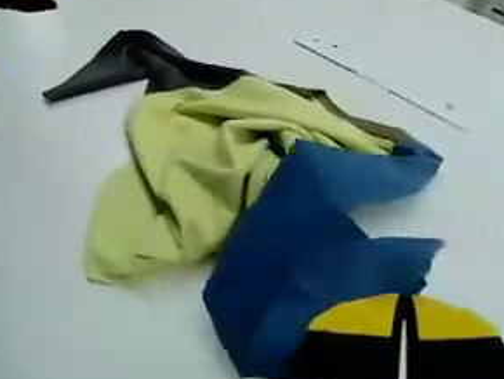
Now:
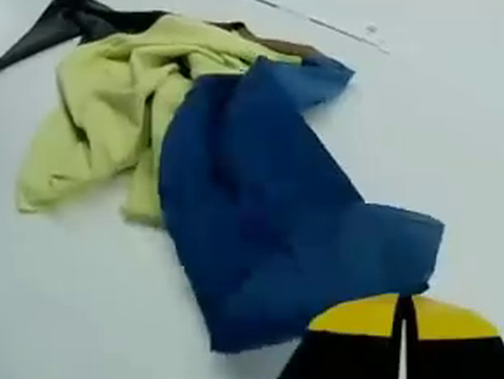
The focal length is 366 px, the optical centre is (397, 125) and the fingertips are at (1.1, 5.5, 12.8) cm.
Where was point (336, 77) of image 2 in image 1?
[427, 165]
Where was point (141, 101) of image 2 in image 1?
[239, 184]
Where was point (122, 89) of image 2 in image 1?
[216, 166]
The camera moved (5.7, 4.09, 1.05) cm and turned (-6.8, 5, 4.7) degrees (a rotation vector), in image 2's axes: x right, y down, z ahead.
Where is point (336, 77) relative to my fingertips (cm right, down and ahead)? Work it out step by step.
Match in image 1: (427, 165)
Lens distortion: small
Without the rotation = (427, 165) rotated by (6.8, -5, -4.7) degrees = (396, 120)
Disparity in x = 396 - 336 = 60 px
Pixels from centre = 396 - 397 = -1 px
Depth = (focal length × move right - pixels from centre × move ahead) / disparity = (366 × 5.7 - (-1) × 1.05) / 60 = (2086.2 - (-1.05)) / 60 = 2087.25 / 60 = 34.8 cm
Right of the camera ≈ -5.9 cm
Down from the camera ≈ -4.7 cm
Offset = (right, down, depth) - fingertips = (-5.9, -4.7, 34.8) - (1.1, 5.5, 12.8) = (-7.0, -10.2, 22.0) cm
Would the fingertips close on that exact spot? no
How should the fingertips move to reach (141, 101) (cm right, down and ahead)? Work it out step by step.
Match in image 1: (239, 184)
Lens distortion: too large to triangulate
Depth by eye ≈ 21.7 cm
Right of the camera ≈ -18.5 cm
Down from the camera ≈ -1.8 cm
Offset = (right, down, depth) - fingertips = (-18.5, -1.8, 21.7) - (1.1, 5.5, 12.8) = (-19.6, -7.3, 8.9) cm
Would the fingertips close on that exact spot? no
